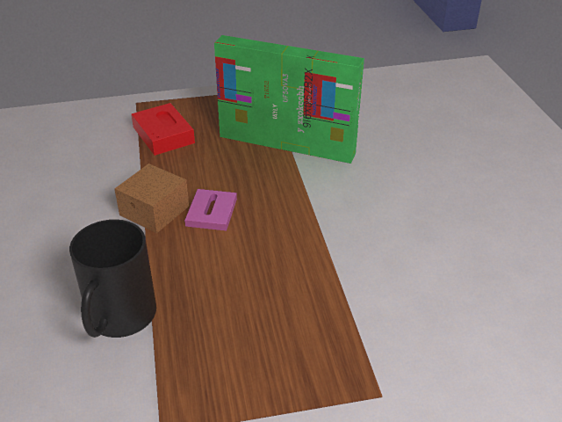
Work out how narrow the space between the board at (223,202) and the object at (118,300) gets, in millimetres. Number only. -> 131
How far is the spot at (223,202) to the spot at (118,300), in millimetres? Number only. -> 268
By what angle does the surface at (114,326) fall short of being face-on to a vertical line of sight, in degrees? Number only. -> 90
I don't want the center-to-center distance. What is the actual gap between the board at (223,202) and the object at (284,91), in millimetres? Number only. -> 146
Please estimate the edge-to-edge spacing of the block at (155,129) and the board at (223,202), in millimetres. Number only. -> 130
